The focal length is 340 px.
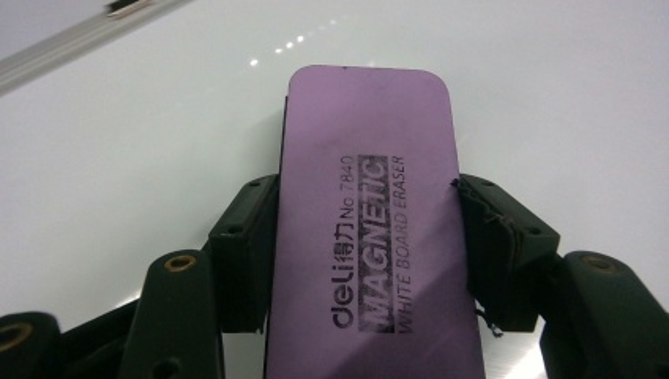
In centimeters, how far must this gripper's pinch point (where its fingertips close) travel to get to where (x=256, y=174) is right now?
4.4

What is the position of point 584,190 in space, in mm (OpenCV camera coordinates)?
(92, 0, 126)

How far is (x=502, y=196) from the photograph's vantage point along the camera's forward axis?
0.080 metres

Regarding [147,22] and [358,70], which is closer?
[358,70]

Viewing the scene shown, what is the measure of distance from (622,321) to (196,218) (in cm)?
11.8

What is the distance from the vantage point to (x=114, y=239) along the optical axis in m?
0.121

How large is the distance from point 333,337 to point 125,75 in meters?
0.143

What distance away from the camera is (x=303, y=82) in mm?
99

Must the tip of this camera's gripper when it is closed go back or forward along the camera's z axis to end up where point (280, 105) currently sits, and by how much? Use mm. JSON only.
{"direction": "forward", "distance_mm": 27}

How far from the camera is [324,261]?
0.259ft

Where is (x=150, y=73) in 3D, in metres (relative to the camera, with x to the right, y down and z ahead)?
(-0.080, -0.051, 0.148)

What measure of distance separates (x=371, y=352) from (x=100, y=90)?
0.495ft

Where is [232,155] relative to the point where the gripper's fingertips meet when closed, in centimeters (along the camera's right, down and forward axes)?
(-4.9, -2.1, 1.9)

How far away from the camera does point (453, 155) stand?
9.2 centimetres

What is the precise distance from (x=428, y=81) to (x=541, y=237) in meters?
0.056

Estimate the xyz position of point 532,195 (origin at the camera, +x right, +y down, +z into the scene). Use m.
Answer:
(0.073, 0.002, 0.125)

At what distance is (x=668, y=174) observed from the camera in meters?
0.128

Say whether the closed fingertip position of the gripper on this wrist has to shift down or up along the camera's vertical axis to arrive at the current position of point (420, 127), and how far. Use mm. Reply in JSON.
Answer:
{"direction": "up", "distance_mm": 25}

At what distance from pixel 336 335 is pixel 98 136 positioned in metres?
0.126

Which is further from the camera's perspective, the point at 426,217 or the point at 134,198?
the point at 134,198

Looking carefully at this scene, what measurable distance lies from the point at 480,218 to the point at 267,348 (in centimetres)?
5.5

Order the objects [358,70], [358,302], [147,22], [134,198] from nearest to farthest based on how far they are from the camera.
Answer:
[358,302] < [358,70] < [134,198] < [147,22]

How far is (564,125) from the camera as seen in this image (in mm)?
136

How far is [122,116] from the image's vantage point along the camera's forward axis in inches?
5.51

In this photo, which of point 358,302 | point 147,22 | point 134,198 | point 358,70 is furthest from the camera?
point 147,22

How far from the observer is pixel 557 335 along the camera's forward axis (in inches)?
2.41
